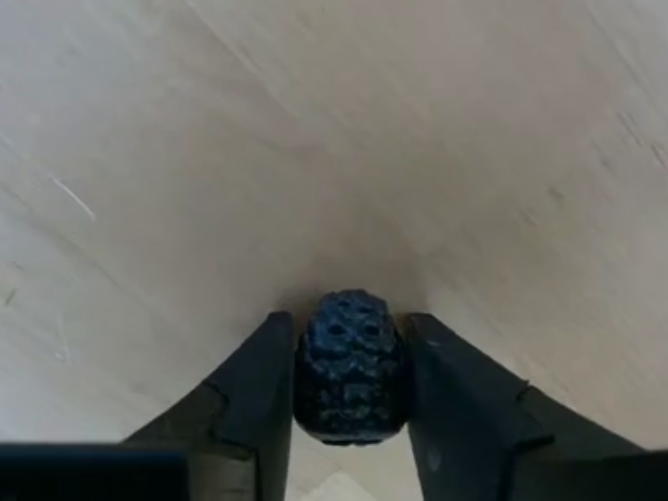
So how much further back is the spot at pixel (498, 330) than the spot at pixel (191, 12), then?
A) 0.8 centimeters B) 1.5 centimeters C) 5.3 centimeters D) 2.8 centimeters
D
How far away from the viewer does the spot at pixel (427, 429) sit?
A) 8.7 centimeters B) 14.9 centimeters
A
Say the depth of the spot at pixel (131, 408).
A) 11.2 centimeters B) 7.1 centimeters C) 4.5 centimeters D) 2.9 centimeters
A
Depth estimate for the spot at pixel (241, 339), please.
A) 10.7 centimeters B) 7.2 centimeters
A
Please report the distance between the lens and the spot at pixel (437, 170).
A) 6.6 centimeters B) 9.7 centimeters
B
